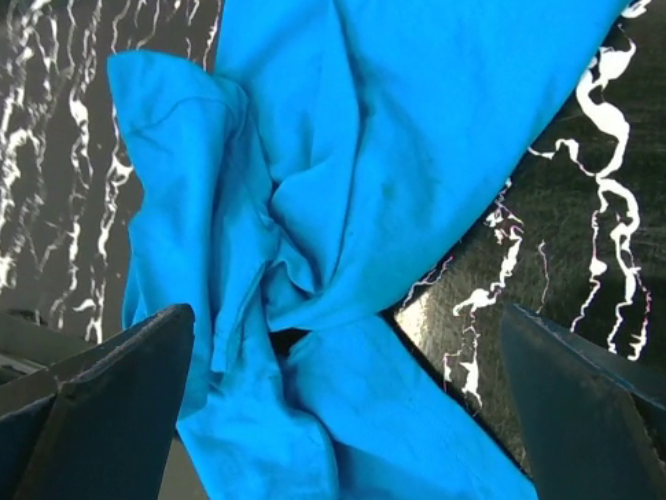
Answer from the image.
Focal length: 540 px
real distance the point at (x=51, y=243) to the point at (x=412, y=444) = 0.330 meters
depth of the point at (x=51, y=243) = 0.437 meters
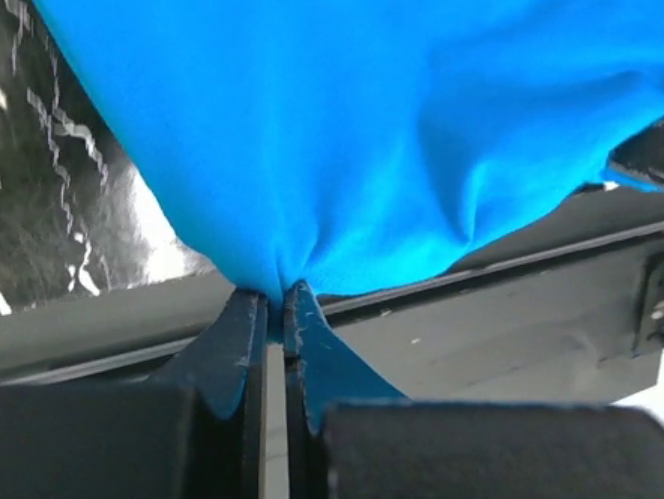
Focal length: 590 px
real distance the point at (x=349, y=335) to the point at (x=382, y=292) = 0.210 meters
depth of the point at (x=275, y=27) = 0.190 meters
